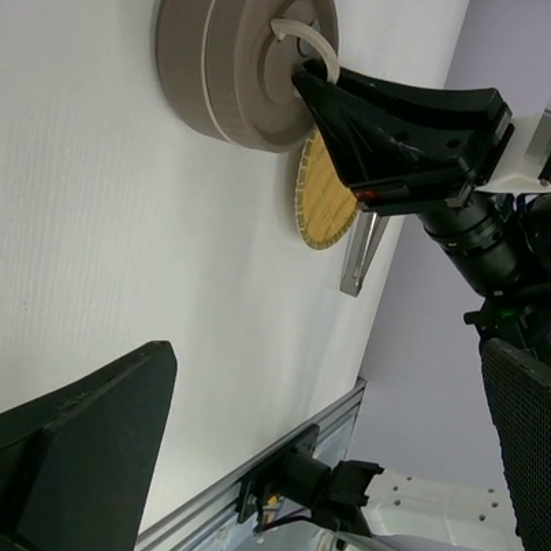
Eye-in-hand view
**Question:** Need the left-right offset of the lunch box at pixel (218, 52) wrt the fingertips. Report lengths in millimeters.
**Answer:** 59 mm to the left

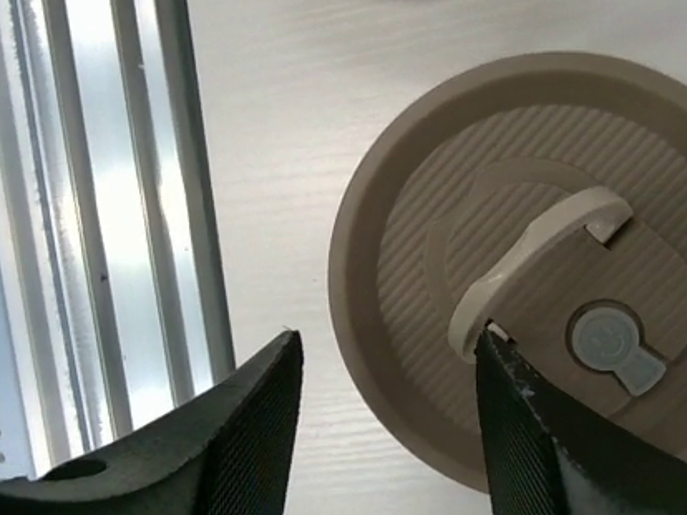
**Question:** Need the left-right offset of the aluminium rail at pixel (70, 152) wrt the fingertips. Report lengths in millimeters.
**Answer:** 128 mm to the left

